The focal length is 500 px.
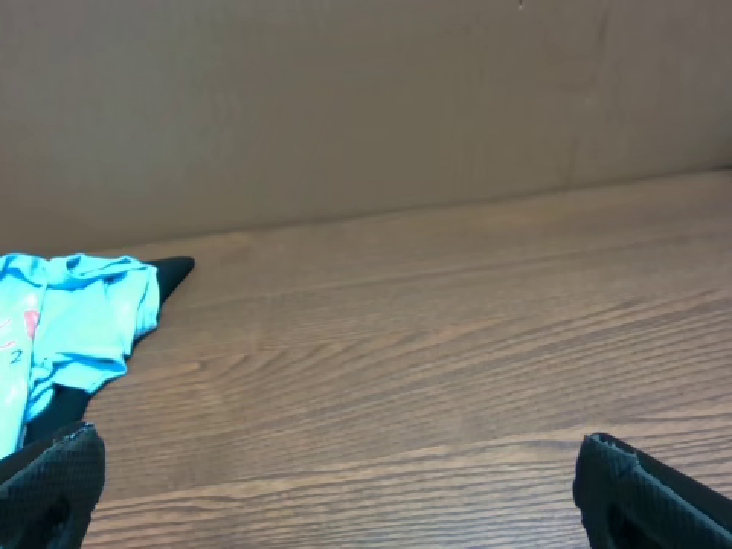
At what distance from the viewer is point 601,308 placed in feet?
1.382

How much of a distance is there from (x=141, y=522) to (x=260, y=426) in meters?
0.088

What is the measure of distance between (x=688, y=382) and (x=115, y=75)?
22.37 inches

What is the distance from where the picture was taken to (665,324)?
398 millimetres

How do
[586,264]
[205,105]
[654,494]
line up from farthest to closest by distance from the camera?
[205,105]
[586,264]
[654,494]

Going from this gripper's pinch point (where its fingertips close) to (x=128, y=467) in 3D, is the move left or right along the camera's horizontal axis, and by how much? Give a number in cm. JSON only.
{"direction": "left", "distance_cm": 14.3}

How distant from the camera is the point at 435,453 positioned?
0.988ft

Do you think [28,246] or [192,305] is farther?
[28,246]

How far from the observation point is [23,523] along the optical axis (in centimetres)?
7.1

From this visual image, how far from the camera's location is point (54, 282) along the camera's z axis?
460 mm

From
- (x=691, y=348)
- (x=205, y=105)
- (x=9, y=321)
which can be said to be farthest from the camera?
(x=205, y=105)

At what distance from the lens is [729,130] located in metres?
0.652

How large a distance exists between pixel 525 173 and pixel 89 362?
20.73 inches

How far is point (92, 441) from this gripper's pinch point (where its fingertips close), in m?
0.046

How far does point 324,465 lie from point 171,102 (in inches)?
16.17

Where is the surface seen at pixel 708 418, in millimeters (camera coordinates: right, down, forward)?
(211, 89, 313)

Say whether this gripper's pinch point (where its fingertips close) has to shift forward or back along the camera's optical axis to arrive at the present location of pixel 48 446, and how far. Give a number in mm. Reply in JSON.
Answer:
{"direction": "back", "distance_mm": 18}

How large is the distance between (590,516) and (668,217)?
0.568m

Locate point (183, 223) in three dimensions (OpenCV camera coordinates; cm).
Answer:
(-22.3, -6.2, 59.5)

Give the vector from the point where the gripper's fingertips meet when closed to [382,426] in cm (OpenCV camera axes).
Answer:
(1.5, 6.4, 22.6)

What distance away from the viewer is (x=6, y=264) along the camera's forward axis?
46.6cm

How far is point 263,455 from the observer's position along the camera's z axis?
30.6cm

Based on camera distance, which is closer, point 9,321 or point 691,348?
point 691,348

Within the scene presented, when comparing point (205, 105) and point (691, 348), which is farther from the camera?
point (205, 105)

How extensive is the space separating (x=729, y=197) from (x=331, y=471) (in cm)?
58.1

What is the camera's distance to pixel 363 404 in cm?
34.0

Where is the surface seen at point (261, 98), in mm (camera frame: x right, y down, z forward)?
(-113, -189, 527)
